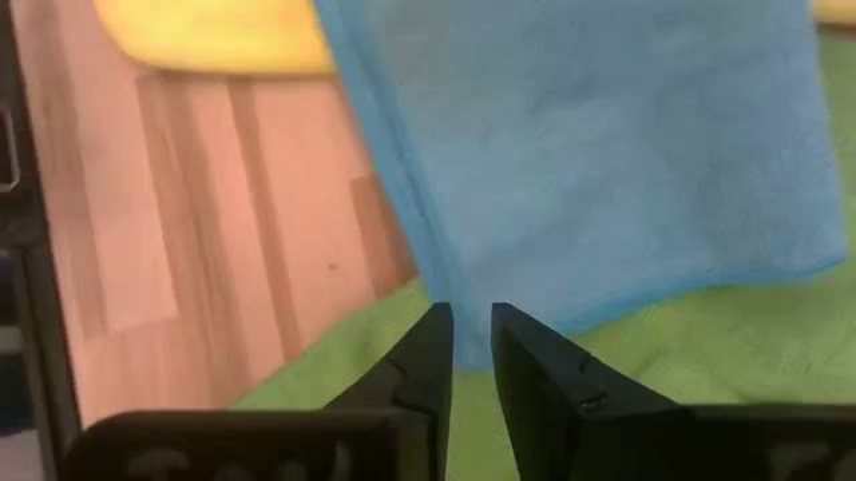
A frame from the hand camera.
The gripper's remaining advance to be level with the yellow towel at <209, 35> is 11.4 centimeters.
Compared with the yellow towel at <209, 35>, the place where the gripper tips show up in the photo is lower.
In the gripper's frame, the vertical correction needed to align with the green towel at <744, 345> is 3.2 centimeters down.
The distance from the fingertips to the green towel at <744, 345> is 11.2 centimeters.
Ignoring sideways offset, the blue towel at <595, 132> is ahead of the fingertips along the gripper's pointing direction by 6.9 centimeters.
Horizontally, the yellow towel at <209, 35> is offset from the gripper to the left.
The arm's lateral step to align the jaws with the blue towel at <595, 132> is 5.1 centimeters right.
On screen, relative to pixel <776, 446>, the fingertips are higher.
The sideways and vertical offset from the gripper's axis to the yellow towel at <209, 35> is 10.7 centimeters left and 7.5 centimeters up.
